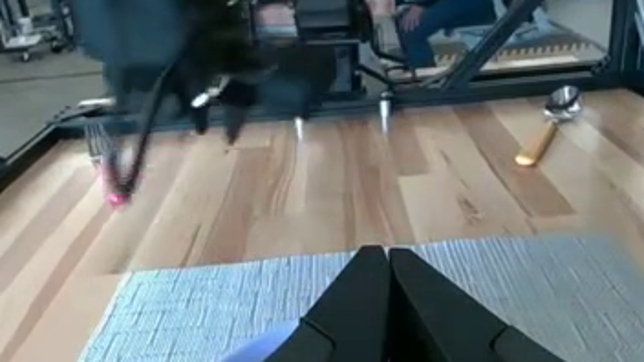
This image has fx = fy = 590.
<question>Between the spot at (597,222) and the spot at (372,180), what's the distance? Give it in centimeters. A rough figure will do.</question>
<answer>19 cm</answer>
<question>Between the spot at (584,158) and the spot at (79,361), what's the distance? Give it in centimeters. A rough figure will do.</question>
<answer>42 cm</answer>
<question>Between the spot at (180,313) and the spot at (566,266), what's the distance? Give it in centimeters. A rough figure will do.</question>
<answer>25 cm</answer>
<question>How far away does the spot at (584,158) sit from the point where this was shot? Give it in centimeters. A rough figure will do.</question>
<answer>50 cm</answer>
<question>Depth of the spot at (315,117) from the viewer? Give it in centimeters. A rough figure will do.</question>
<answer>67 cm</answer>
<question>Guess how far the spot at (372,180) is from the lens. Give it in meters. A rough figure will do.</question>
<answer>0.52 m</answer>
